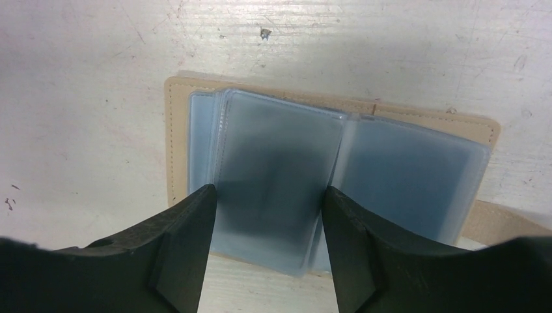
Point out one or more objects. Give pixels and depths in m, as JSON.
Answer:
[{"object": "card holder", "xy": [175, 141], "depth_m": 0.155}]

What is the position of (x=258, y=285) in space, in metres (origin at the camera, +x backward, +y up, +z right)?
(-0.181, -0.083, -0.010)

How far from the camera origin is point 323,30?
0.417 feet

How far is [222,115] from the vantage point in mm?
138

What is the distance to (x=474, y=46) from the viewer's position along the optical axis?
0.12m

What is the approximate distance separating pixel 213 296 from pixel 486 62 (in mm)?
202

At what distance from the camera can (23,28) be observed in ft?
0.47

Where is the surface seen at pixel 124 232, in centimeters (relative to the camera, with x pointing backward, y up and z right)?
(-8.5, -2.3, -4.5)

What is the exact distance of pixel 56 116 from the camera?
15.9 centimetres

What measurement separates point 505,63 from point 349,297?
11.9cm

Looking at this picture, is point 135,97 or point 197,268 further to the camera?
point 135,97

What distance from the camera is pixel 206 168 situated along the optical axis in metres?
0.15

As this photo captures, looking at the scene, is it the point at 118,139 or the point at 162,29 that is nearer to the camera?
the point at 162,29

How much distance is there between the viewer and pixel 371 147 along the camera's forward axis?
13.5cm

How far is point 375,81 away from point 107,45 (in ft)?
0.44

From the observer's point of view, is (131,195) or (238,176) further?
(131,195)

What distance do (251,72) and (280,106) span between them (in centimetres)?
2.3

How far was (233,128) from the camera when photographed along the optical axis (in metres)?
0.14
